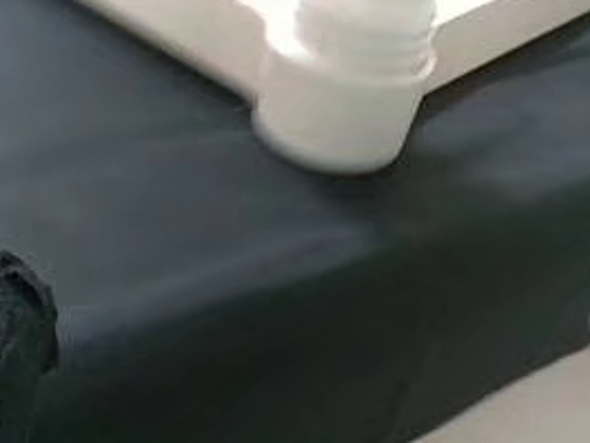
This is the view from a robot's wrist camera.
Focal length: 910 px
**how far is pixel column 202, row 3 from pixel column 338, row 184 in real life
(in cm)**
8.6 centimetres

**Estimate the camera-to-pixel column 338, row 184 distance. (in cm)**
24.8 centimetres

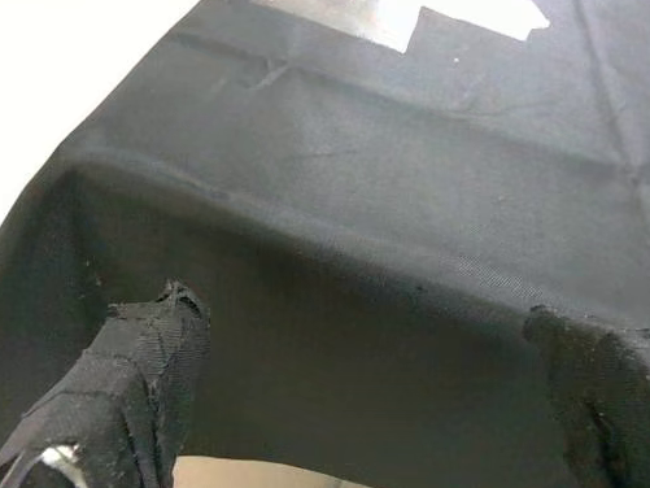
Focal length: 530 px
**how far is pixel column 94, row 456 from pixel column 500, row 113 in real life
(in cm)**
18.5 centimetres

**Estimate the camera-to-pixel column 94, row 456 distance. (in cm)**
6.1 centimetres

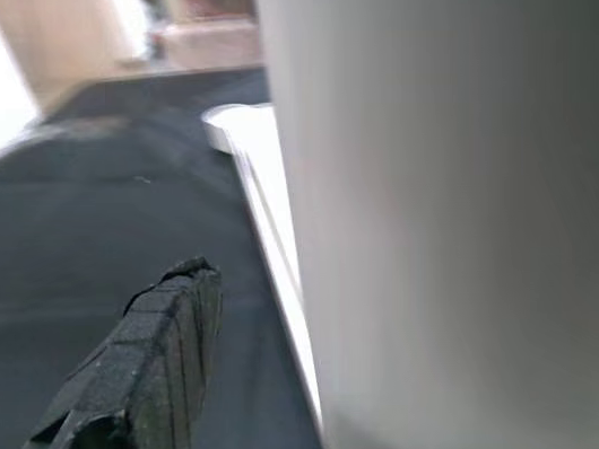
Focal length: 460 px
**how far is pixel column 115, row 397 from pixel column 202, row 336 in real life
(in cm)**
2.5 centimetres

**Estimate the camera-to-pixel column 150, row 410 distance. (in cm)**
6.7 centimetres

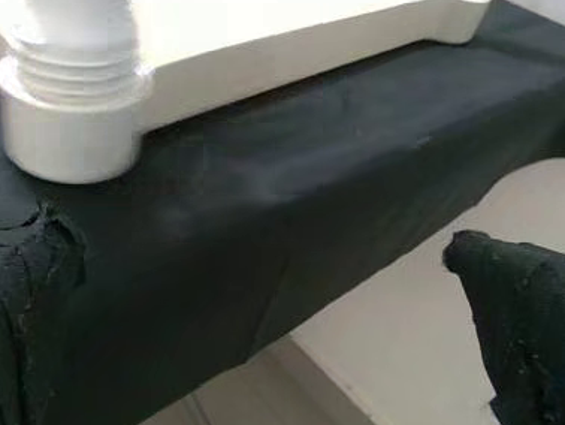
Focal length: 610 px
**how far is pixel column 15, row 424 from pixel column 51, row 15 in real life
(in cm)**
15.0 centimetres

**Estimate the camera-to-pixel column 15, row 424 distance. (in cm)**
7.5 centimetres

